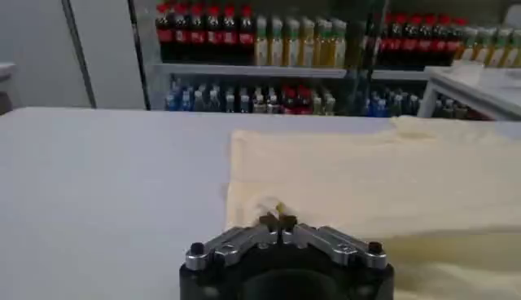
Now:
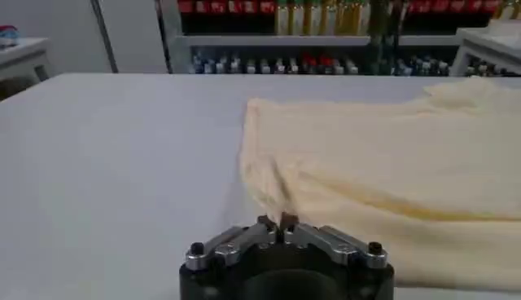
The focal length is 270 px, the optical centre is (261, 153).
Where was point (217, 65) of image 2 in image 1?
[196, 93]
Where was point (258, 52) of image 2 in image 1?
[237, 80]
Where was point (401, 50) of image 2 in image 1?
[375, 82]
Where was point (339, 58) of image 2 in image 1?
[317, 89]
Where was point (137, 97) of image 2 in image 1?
[104, 136]
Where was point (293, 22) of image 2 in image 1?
[272, 53]
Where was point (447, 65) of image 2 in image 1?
[417, 98]
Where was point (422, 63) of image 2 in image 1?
[395, 96]
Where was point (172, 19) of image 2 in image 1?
[150, 45]
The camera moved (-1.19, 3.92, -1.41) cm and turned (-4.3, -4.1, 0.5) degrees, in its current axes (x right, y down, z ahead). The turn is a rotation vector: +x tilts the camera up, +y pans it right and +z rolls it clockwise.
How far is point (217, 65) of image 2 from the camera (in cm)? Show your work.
Same point in image 1: (196, 93)
Lens distortion: small
Without the rotation = (196, 93) rotated by (4.3, 4.1, -0.5) degrees = (214, 73)
Shift in y = 73 − 65 = 8 px, too small to triangulate
Depth ≈ 129.2 cm
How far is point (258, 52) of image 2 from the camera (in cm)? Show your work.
Same point in image 1: (237, 80)
Lens distortion: small
Without the rotation = (237, 80) rotated by (4.3, 4.1, -0.5) degrees = (255, 58)
Shift in y = 58 − 52 = 6 px, too small to triangulate
Depth ≈ 146.3 cm
